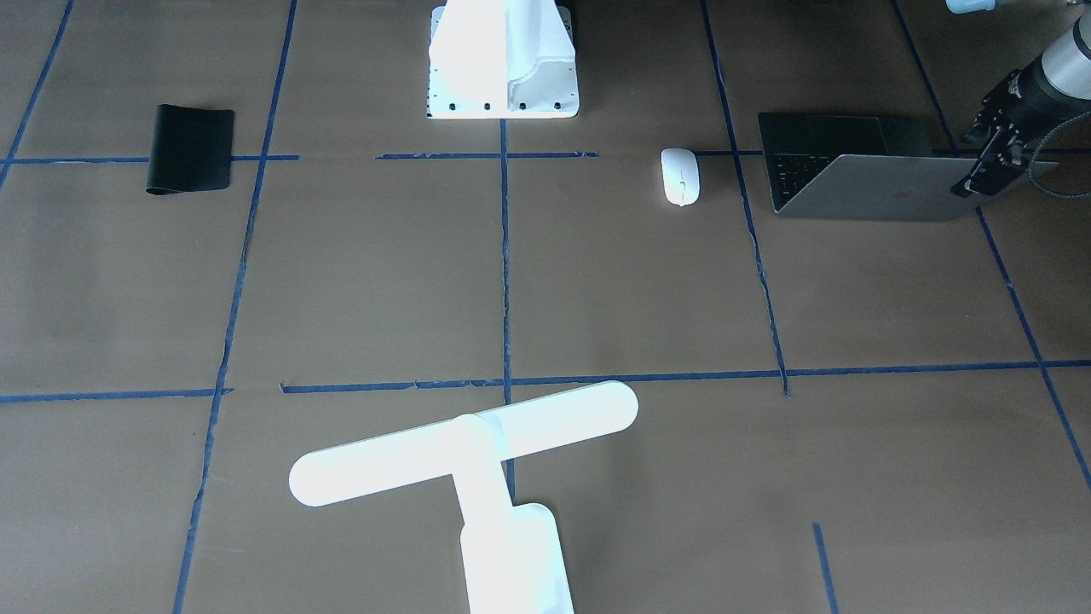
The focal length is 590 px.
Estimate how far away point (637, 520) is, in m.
0.766
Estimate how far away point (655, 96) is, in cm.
106.8
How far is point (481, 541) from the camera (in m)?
0.423
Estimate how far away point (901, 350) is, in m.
0.883
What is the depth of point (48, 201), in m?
0.922
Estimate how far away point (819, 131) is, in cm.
103.9
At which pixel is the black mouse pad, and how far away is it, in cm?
(191, 148), 96.9 cm
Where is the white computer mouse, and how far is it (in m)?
(679, 166), 0.974 m
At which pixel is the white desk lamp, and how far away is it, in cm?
(512, 558), 42.0 cm
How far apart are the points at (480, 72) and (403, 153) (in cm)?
20.2
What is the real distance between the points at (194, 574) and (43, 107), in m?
0.833
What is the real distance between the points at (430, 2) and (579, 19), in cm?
28.9
